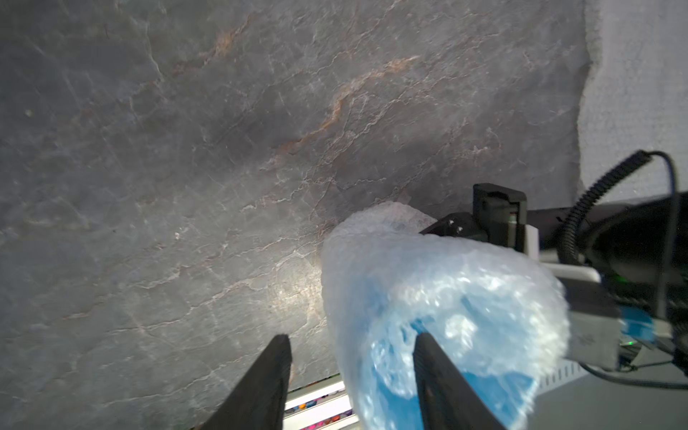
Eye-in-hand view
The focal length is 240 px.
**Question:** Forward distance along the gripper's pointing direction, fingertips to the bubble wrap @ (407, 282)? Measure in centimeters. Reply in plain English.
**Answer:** Moving straight along its axis, the tool tip reaches the level of the bubble wrap @ (407, 282) after 1.2 cm.

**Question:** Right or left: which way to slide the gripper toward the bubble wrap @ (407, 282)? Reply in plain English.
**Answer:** Aligning the TCP with the bubble wrap @ (407, 282) requires a shift to the right.

